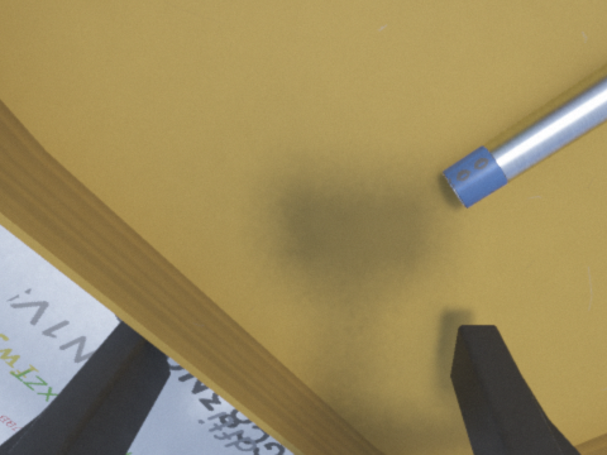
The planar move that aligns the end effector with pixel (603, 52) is 6.5 cm to the right and 6.8 cm up.
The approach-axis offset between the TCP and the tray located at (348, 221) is 1.6 cm.
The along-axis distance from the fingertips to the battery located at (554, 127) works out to 0.6 cm.
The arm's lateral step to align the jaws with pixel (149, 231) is 4.2 cm to the left.
